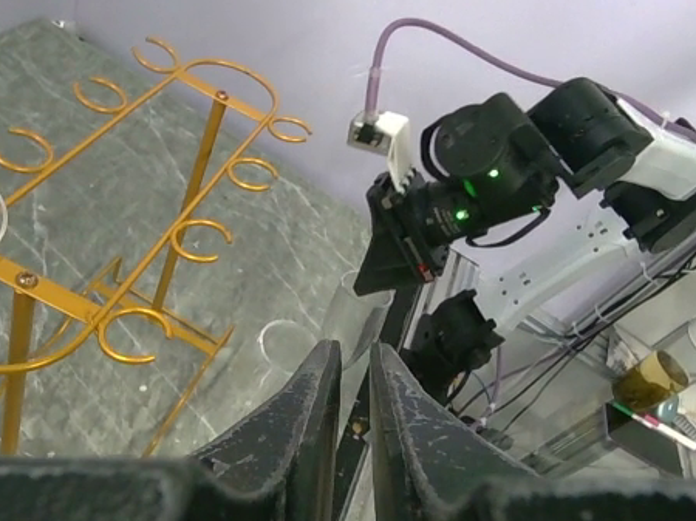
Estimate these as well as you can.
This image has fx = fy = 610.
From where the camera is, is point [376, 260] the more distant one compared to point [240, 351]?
No.
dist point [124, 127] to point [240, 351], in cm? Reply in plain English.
Around 39.8cm, point to point.
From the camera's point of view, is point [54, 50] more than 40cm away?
Yes.
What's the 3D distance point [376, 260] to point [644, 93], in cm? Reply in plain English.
The distance is about 51.3cm.
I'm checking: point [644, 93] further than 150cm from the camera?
No.
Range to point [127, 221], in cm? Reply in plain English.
Approximately 78.2cm.
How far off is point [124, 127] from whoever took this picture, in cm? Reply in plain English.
It's roughly 89.4cm from the lens.
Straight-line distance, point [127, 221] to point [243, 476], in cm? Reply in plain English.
Looks like 75.7cm.
